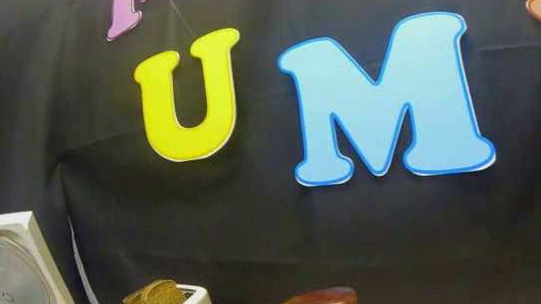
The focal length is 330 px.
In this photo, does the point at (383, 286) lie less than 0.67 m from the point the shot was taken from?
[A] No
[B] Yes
[B]
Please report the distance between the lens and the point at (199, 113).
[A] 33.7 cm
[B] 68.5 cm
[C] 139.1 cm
[B]
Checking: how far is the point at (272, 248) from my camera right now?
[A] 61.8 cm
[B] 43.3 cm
[A]
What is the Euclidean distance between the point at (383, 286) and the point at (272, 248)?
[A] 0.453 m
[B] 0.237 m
[B]
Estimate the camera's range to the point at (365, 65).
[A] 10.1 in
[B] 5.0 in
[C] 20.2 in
[C]
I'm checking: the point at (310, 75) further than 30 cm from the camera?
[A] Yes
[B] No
[A]
